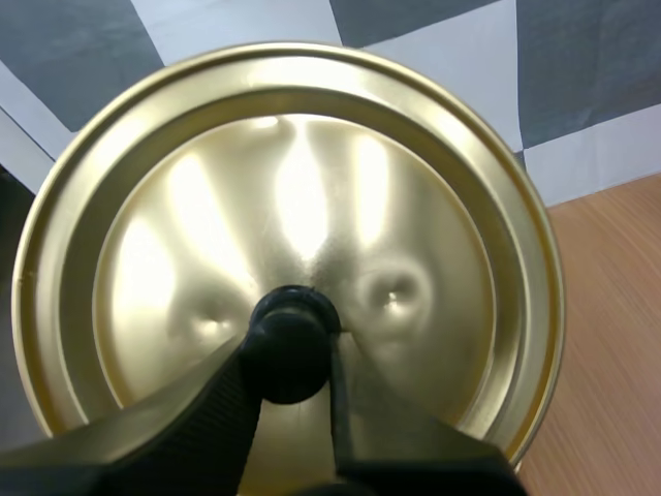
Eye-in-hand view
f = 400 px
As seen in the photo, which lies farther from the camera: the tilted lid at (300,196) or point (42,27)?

point (42,27)

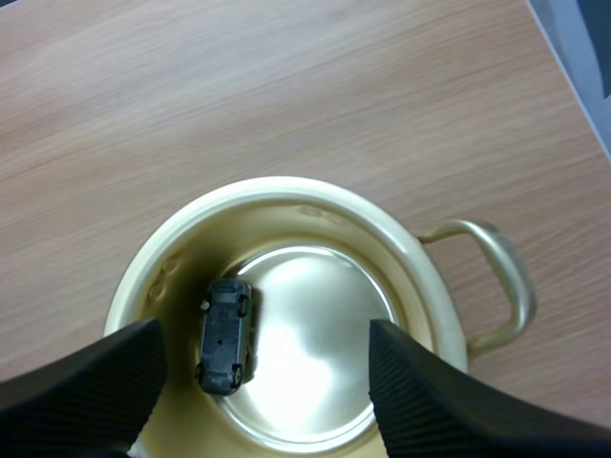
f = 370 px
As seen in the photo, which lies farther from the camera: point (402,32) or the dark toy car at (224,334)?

point (402,32)

